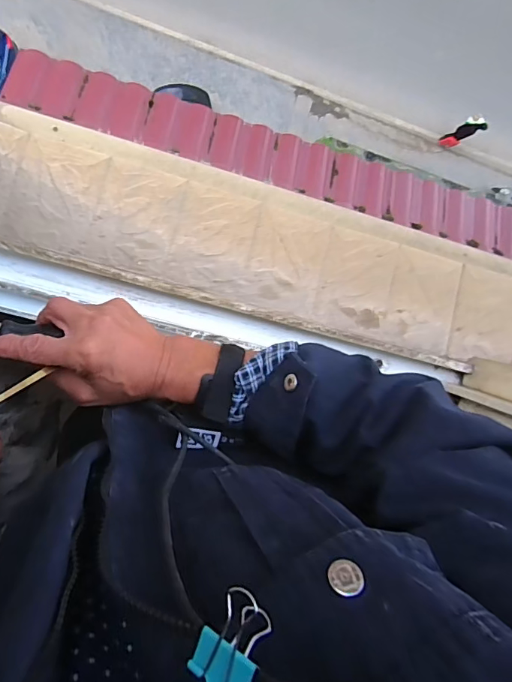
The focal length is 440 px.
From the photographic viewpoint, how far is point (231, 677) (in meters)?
0.193

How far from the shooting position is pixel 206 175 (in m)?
0.567

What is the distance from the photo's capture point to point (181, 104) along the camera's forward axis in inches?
46.93

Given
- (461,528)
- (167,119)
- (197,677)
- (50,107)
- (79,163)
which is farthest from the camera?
(167,119)

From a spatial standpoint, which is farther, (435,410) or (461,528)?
(435,410)

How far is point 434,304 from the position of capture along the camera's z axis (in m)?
0.626

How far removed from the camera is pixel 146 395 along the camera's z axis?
1.269 ft

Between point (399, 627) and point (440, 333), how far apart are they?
1.585 feet

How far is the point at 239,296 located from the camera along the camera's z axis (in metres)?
0.552

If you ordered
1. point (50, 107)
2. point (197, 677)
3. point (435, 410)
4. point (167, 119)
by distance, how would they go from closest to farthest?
1. point (197, 677)
2. point (435, 410)
3. point (50, 107)
4. point (167, 119)

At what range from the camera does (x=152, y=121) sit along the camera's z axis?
1168mm

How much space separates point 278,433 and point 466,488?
0.441 feet

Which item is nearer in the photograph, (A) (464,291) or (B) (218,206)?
(B) (218,206)

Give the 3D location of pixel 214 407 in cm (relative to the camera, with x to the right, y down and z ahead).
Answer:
(-3.6, 5.3, 37.9)

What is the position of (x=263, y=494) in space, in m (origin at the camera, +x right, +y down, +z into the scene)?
(0.003, 0.094, 0.296)

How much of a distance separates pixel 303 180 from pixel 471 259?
73.9cm

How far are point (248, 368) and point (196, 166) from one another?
1.074ft

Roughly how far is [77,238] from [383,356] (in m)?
0.413

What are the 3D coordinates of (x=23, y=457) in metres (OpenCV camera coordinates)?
(-0.278, 0.138, 0.523)

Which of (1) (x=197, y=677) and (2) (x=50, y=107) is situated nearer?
(1) (x=197, y=677)

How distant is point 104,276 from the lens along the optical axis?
0.485m

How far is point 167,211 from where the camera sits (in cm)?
52.4

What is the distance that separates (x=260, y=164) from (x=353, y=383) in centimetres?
104.9
